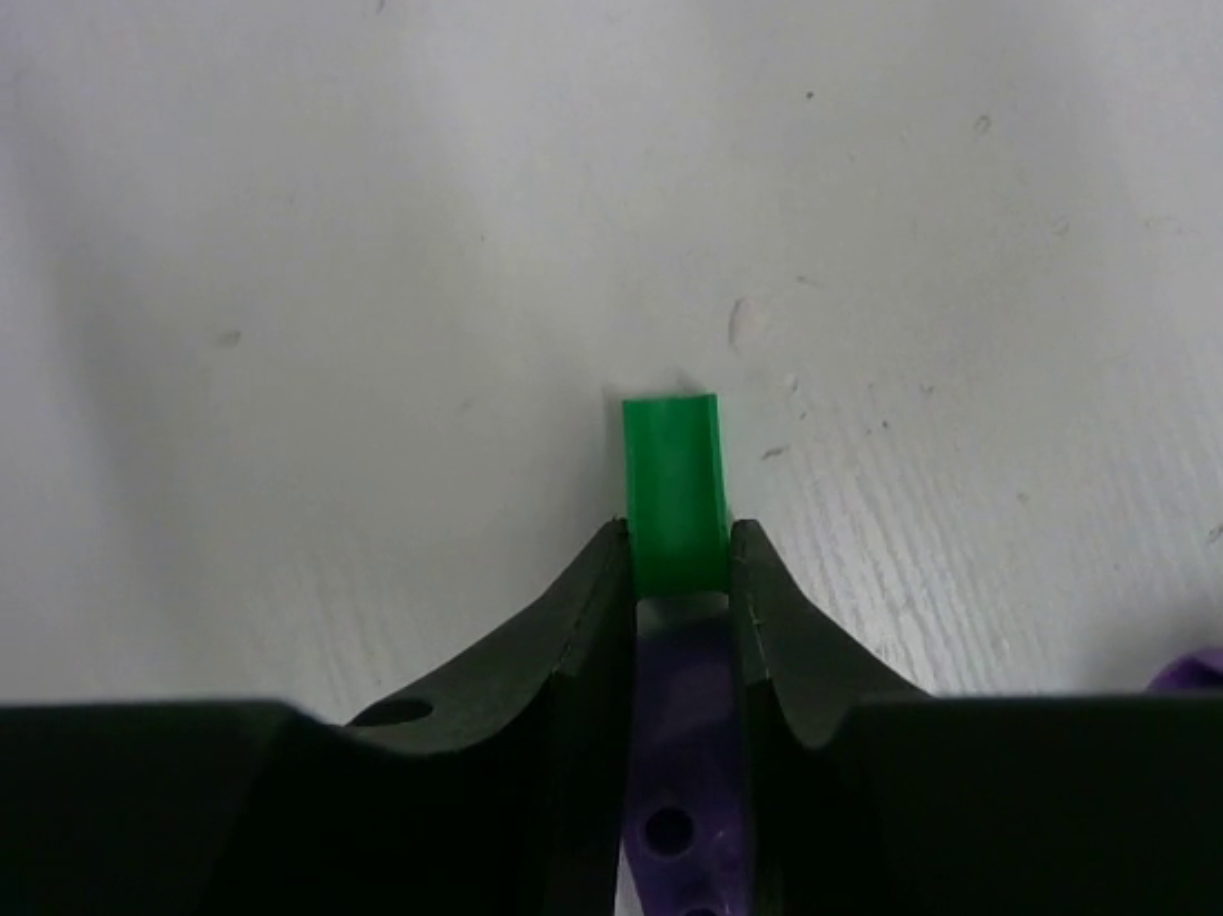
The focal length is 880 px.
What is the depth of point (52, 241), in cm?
14.4
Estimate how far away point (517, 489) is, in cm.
15.1
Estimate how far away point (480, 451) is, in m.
0.151
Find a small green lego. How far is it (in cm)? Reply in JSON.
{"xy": [673, 471], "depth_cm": 14.2}
